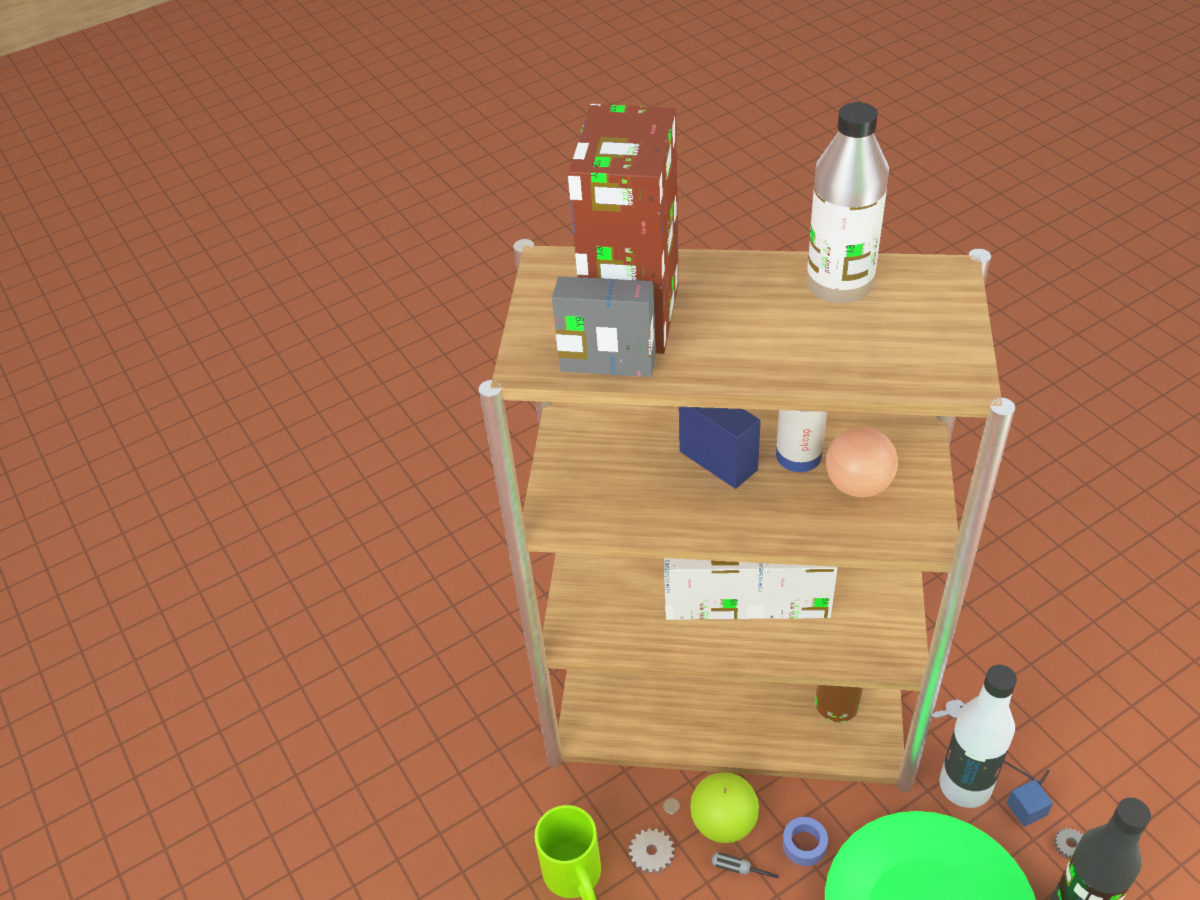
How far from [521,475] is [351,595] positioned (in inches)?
11.87

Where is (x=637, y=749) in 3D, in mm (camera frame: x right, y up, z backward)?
(45, -358, -1483)

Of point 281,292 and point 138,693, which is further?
point 281,292

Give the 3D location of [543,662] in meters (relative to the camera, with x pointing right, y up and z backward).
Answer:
(-0.060, -0.226, -1.323)

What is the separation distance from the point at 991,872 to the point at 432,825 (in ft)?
2.069

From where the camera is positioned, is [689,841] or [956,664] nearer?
[689,841]

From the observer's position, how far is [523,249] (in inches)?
45.22

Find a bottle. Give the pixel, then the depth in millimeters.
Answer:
[1106, 857], 1207 millimeters

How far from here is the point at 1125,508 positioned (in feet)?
5.580

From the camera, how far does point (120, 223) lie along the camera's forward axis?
2280mm

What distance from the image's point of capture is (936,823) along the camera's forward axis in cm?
139.3

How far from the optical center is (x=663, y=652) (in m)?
1.330

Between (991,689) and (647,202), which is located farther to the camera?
(991,689)

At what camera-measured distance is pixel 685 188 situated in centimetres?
225.0

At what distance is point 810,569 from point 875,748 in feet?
1.024

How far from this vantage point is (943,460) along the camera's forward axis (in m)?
1.217

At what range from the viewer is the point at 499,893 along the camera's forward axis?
1.388m

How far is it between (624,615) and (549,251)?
433mm

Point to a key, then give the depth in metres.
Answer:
(950,709), 1.506 metres
